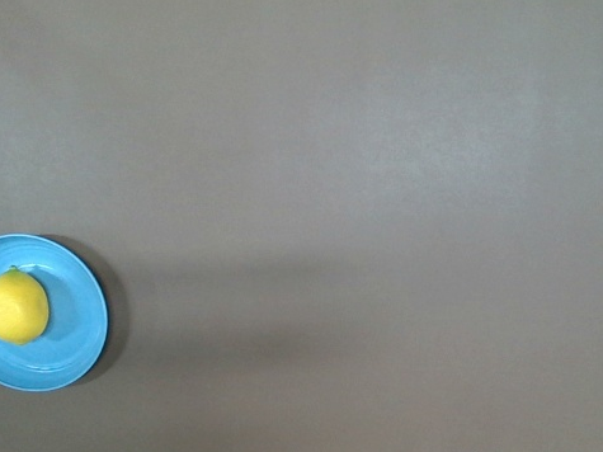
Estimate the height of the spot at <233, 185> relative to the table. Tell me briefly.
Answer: Its height is 0 mm.
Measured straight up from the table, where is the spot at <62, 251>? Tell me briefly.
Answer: It's 20 mm up.
